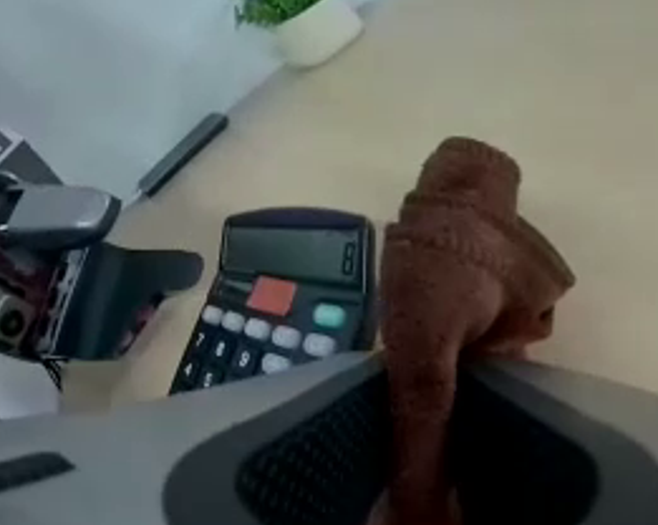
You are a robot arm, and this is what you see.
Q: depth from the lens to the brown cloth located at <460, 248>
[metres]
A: about 0.096 m
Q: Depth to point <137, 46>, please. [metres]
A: about 0.486 m
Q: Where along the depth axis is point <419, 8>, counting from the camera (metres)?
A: about 0.457 m
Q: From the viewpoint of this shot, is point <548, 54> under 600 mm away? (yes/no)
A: yes
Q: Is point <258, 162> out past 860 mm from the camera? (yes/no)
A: no
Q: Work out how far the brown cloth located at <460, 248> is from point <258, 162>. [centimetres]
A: about 34.1 cm
